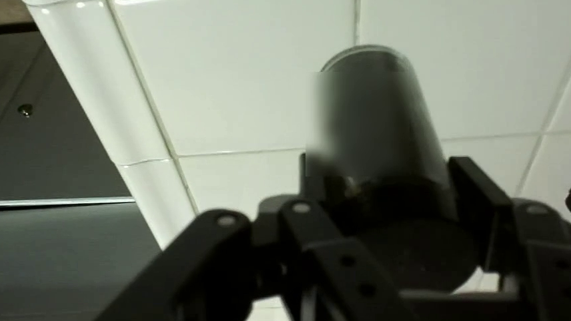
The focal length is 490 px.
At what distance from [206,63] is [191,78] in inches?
0.76

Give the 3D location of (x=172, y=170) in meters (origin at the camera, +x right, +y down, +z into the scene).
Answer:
(-0.099, 0.009, 0.432)

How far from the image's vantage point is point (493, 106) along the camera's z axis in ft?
1.23

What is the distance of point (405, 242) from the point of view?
0.13 metres

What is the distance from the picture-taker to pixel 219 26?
0.32m

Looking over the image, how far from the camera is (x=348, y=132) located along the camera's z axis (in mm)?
159

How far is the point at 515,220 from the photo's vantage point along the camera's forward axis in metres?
0.12

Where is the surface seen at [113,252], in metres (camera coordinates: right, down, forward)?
(-0.303, 0.161, 0.874)

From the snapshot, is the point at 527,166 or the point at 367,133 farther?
the point at 527,166

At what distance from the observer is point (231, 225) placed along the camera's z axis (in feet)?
0.39

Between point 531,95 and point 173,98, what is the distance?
270mm

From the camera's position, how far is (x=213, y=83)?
35.7 centimetres

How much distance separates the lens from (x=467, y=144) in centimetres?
40.9

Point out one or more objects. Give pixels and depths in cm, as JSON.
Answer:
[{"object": "jar", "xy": [389, 132], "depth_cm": 15.4}]

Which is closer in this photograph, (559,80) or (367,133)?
(367,133)

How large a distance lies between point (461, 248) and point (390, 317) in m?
0.07

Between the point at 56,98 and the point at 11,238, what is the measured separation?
0.39 m

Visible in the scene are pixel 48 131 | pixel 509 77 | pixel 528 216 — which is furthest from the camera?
pixel 48 131
